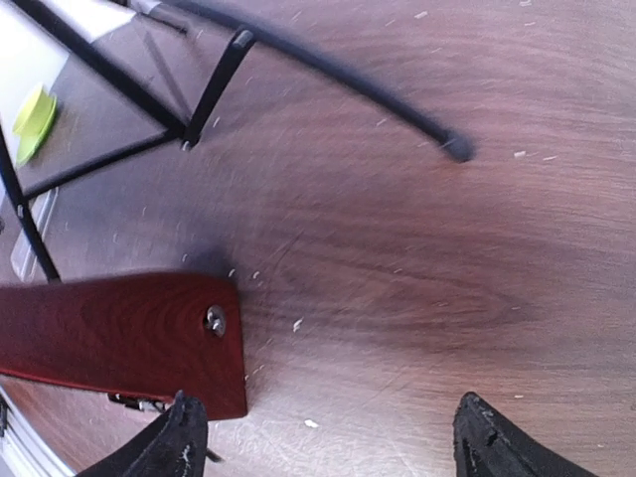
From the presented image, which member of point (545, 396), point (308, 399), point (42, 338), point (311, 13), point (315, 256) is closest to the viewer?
point (42, 338)

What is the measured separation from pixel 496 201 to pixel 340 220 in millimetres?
108

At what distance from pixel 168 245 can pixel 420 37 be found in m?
0.29

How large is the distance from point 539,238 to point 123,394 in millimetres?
257

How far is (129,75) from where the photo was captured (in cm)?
19.5

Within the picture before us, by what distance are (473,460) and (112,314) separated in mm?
163

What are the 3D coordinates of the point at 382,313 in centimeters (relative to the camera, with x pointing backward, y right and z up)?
(-20.8, 3.7, -4.9)

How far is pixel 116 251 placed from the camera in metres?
0.30

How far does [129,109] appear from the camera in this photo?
0.37m

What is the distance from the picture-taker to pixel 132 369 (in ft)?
0.47

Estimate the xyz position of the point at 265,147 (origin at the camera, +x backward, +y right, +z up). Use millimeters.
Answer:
(-273, -48, 74)

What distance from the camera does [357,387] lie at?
199 millimetres

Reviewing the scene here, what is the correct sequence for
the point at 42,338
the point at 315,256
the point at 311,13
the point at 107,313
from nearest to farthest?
the point at 42,338, the point at 107,313, the point at 315,256, the point at 311,13

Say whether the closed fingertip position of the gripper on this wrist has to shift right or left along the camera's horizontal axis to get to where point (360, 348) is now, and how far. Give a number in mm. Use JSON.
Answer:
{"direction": "right", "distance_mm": 22}

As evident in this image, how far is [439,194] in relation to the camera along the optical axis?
0.22m

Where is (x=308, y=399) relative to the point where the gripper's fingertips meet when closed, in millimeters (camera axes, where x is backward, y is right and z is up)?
(-113, -11, -54)

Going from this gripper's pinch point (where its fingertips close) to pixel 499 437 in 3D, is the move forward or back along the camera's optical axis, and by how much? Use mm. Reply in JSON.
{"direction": "back", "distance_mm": 29}

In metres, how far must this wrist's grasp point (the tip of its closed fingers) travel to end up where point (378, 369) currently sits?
0.12

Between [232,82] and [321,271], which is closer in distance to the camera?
[321,271]

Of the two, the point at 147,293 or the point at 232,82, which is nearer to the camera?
the point at 147,293

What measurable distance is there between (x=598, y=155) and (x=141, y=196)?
408 millimetres

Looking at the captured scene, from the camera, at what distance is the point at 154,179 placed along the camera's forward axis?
1.013ft

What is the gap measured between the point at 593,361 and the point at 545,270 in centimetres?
7.0

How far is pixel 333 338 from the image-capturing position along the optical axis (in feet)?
0.70

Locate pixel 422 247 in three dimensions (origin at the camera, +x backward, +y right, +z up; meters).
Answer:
(-0.211, 0.064, -0.007)

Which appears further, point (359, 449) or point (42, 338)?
point (359, 449)

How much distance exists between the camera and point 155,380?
0.506 feet
